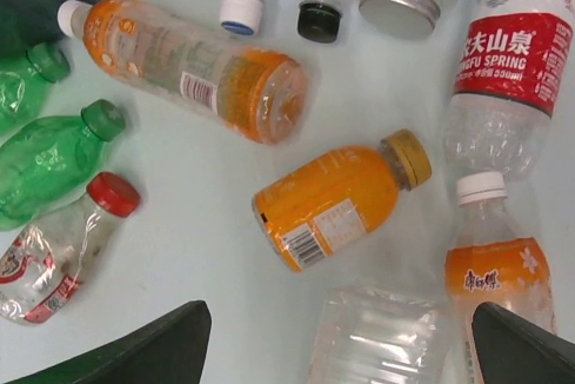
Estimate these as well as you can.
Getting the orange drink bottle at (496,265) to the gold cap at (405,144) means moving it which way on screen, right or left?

Left.

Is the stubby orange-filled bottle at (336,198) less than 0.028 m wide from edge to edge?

No.

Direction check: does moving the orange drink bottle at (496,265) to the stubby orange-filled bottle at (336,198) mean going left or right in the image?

Left.

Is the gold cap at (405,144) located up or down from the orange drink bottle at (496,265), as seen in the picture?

Up.

